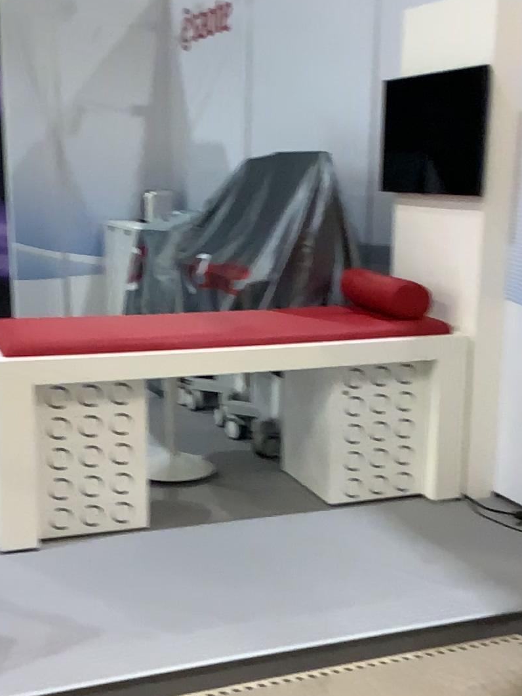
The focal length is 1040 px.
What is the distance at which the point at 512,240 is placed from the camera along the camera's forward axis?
14.5 feet

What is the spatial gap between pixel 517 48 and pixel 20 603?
2.90 metres

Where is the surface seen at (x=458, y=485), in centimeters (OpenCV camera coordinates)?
(91, 63, 475)

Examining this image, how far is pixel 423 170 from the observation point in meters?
4.65

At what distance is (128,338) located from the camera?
4319 millimetres

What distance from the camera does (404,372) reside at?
15.1 ft

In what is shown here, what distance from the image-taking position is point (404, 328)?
4525mm

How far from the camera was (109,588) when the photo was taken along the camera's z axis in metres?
3.65

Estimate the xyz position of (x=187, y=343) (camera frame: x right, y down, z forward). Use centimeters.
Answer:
(-30, -2, 429)

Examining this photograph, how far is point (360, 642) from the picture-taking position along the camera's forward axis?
326 cm

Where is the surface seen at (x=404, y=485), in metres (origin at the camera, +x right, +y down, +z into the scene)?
(0.65, 0.62, 4.70)

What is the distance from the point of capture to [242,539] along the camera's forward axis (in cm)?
413

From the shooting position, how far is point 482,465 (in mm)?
4682
